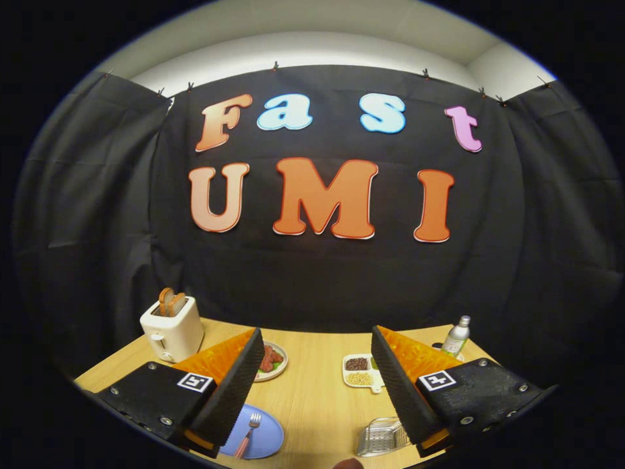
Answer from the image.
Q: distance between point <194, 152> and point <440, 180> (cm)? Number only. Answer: 101.3
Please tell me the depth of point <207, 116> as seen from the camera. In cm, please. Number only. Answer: 74.7
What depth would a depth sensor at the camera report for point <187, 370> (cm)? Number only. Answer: 7.3
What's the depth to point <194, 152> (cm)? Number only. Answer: 77.7
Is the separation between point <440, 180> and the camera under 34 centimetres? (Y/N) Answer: N
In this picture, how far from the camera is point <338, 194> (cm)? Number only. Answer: 71.6
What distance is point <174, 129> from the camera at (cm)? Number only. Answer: 76.7
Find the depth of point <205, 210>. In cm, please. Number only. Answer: 79.7
